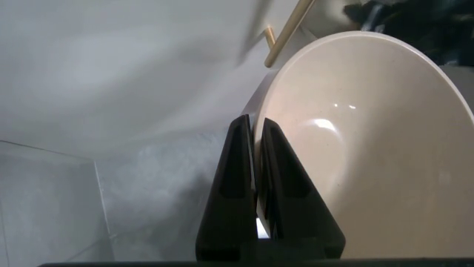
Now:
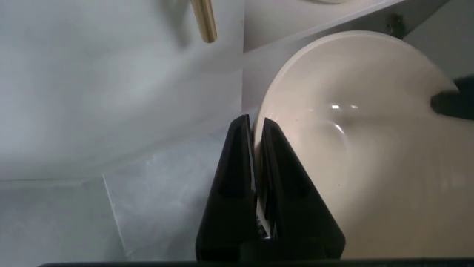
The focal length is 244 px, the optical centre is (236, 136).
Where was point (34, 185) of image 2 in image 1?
[48, 160]
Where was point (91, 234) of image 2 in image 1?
[85, 214]
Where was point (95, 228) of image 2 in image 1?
[88, 208]
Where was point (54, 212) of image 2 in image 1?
[60, 187]
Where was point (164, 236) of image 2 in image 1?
[149, 223]
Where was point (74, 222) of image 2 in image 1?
[73, 200]
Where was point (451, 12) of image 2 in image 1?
hidden
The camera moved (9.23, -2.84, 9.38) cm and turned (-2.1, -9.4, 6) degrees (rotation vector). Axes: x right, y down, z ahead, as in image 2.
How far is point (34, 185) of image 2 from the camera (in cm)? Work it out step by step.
In image 1: (48, 160)
Lens distortion: small
With the camera's turn undone = (48, 160) rotated by (2.1, 9.4, -6) degrees = (108, 165)
Disparity in x = 108 - 34 = 74 px
Pixels from centre = 108 - 236 = -128 px
Depth = (focal length × move right - pixels from centre × move ahead) / disparity = (244 × 9.23 - (-128) × 9.38) / 74 = (2252.12 - (-1200.64)) / 74 = 3452.76 / 74 = 46.7 cm
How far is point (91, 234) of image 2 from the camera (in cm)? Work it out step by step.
In image 1: (85, 214)
Lens distortion: small
With the camera's turn undone = (85, 214) rotated by (2.1, 9.4, -6) degrees = (144, 211)
Disparity in x = 144 - 91 = 53 px
Pixels from centre = 144 - 236 = -92 px
Depth = (focal length × move right - pixels from centre × move ahead) / disparity = (244 × 9.23 - (-92) × 9.38) / 53 = (2252.12 - (-862.96)) / 53 = 3115.08 / 53 = 58.8 cm
